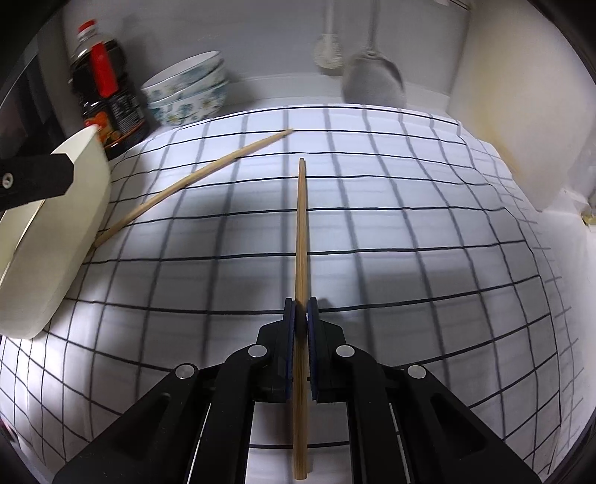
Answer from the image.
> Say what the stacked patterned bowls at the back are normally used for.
Holding or serving food
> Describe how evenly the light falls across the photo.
The light is uneven, with a bright patch toward the back of the cloth and darker areas around the edges.
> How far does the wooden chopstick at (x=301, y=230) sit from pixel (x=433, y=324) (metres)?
0.108
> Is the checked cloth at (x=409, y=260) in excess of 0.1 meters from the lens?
Yes
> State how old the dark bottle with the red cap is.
The photo can't show how old the bottle is.
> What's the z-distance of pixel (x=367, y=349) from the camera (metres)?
0.116
